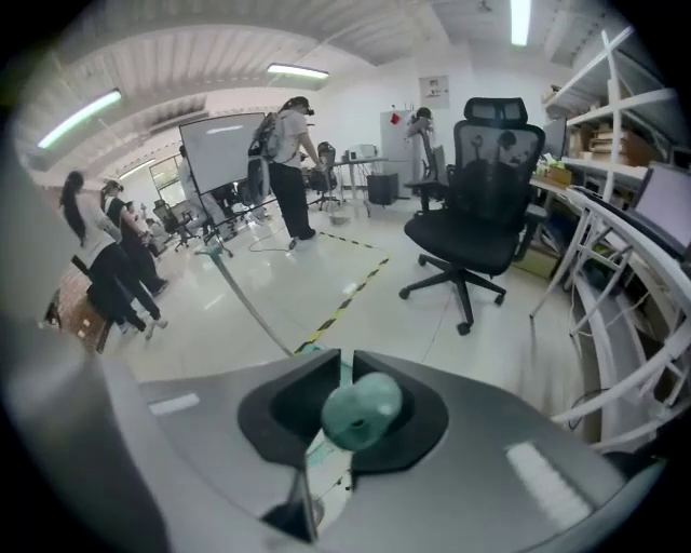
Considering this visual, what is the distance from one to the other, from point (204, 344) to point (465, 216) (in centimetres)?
191.1

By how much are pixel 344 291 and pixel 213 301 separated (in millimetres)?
1203

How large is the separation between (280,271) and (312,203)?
219.4 centimetres

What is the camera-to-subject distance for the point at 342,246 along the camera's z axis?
1655mm

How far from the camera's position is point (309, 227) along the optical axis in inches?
73.21

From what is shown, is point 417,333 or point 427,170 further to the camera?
point 427,170

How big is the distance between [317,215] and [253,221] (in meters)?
1.526

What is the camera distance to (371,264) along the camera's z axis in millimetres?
1354

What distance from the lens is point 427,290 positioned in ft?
3.401

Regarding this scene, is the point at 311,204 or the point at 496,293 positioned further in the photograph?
the point at 311,204

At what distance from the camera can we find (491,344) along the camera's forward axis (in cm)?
65.8

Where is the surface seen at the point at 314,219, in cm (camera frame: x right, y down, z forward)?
(-53.3, -84.2, 247.6)

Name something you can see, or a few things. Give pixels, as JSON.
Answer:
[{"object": "broom handle", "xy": [362, 410]}]

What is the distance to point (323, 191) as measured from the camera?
9.321 ft

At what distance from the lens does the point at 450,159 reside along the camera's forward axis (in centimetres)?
224.9

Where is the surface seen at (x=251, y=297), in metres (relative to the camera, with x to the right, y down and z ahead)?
(-0.790, 0.198, 1.203)

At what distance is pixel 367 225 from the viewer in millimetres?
2030

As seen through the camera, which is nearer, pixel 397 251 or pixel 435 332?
pixel 435 332
